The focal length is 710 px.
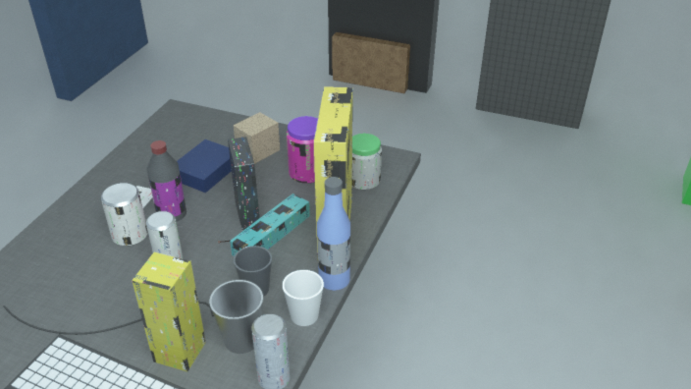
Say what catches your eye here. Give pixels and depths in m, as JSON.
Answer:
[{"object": "cup", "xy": [253, 262], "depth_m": 1.330}, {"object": "jar", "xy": [366, 161], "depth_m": 1.523}, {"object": "bottle", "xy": [334, 238], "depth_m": 1.256}]

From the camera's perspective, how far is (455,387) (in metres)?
2.091

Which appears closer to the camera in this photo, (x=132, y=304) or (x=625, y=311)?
(x=132, y=304)

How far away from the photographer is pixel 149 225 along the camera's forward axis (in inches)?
50.23

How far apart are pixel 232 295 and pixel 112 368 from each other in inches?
9.09

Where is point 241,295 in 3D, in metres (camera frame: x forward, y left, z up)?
(1.223, 0.179, -0.174)

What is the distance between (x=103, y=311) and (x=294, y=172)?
51.5cm

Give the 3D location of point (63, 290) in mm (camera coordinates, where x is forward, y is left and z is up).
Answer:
(1331, 536, -182)

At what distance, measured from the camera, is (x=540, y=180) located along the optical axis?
113.61 inches

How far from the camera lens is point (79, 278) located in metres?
1.356

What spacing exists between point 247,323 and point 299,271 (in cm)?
14.8

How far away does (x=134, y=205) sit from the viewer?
4.536 feet

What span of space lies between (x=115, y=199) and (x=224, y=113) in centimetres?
52.5

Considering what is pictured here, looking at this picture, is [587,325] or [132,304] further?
[587,325]

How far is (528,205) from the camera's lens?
9.048 feet

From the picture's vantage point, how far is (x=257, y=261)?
1329mm

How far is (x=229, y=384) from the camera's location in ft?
3.819
